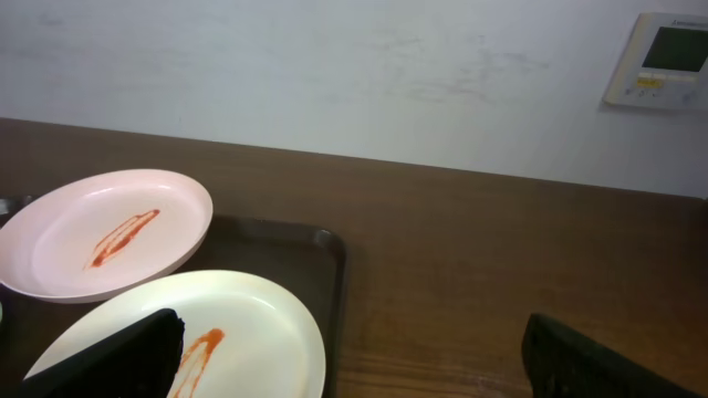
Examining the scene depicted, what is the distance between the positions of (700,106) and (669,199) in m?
0.154

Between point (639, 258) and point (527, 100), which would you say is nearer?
point (639, 258)

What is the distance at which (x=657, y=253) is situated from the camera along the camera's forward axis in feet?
1.471

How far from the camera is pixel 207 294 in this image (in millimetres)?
310

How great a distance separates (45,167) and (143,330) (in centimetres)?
57.3

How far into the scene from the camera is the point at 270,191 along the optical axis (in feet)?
1.633

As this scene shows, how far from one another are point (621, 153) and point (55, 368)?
729 mm

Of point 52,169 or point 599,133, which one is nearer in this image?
point 52,169

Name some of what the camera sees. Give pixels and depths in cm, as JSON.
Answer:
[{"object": "wall panel", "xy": [664, 61], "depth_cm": 50.6}]

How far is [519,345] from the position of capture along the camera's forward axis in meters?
0.304

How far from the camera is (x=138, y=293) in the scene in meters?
0.290

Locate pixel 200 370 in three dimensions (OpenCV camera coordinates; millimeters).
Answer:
(-108, 125, 256)

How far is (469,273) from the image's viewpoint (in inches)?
15.04

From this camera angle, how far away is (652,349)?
0.313 metres

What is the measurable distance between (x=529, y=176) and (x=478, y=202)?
0.164 metres

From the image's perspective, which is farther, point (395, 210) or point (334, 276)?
point (395, 210)

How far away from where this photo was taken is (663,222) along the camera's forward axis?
1.718ft

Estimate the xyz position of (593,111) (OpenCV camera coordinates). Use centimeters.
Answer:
(38.0, -13.6, 55.7)
